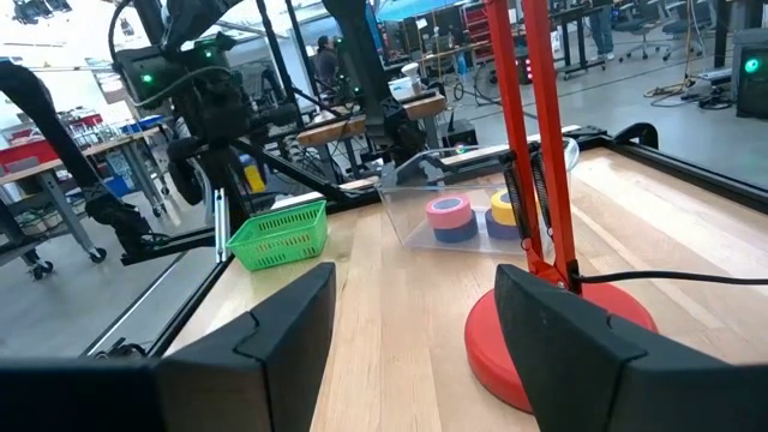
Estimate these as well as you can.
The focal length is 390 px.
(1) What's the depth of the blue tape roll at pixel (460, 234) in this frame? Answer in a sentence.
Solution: The blue tape roll at pixel (460, 234) sits about 49.5 cm away.
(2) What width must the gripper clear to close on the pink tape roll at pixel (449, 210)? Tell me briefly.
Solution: About 5.5 cm.
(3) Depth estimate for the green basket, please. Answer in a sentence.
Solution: That's 59.7 cm.
